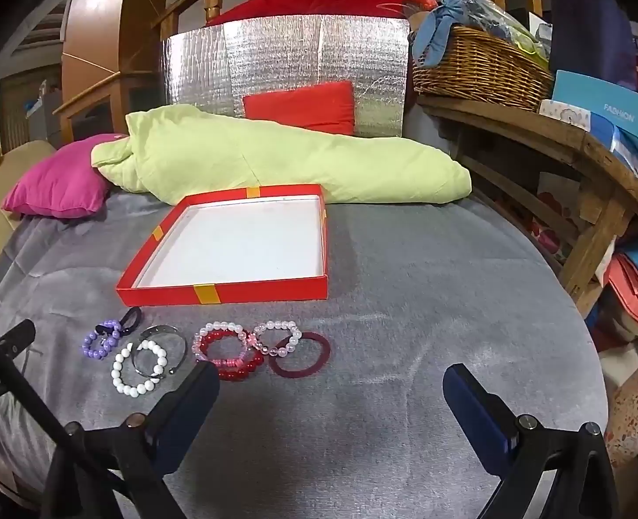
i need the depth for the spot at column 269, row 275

I'd estimate 30.8 cm.

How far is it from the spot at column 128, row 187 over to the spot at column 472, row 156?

Straight line: 120.6 cm.

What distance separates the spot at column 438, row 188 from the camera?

I'd estimate 46.6 cm.

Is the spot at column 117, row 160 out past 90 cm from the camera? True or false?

false

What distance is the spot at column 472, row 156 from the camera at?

95.1 cm or so.

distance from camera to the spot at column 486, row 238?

Roughly 40.3 cm from the viewpoint.

